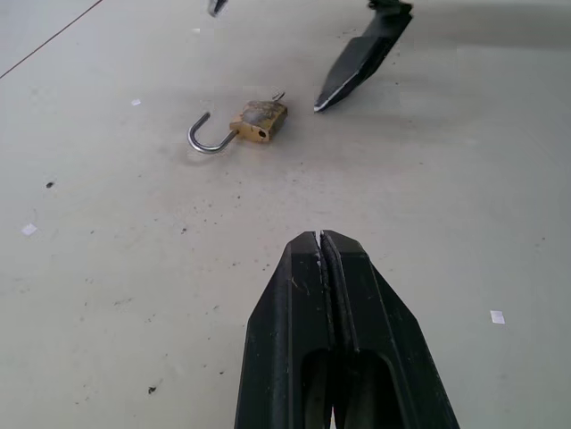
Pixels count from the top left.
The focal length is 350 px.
Q: Estimate the distance from the camera to the spot at pixel (x=9, y=359). Give it in inches.
A: 4.7
Q: What's the z-distance of the brass padlock from the camera (inches)?
A: 7.2
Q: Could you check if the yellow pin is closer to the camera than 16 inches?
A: No yellow pin in this image
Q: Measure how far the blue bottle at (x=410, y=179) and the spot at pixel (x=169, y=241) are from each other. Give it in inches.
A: Not in this picture
